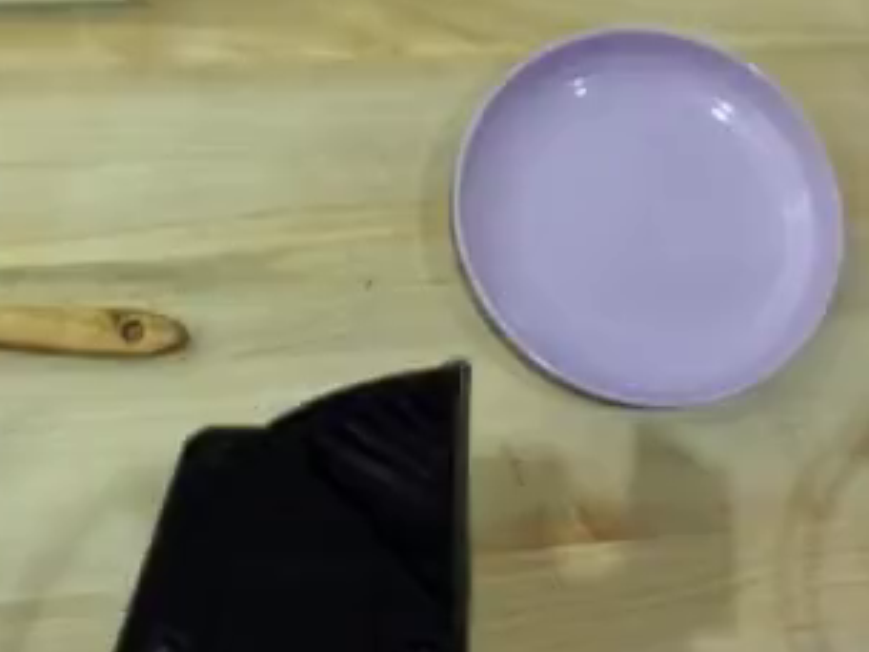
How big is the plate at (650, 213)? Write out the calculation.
Actual size ~ 17.7 cm
Edges: (453, 218), (841, 218)
Size in pixels = 841 - 453 = 388 px
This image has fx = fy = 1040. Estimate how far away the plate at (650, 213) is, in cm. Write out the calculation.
Distance = focal length * actual size / size in pixels = 1040 * 17.7 / 388 = 47.4 cm
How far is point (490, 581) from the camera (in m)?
0.43
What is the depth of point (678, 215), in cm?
48.1
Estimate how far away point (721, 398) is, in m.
0.44
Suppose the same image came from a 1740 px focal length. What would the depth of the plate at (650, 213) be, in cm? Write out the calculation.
Distance = focal length * actual size / size in pixels = 1740 * 17.7 / 388 = 79.4 cm
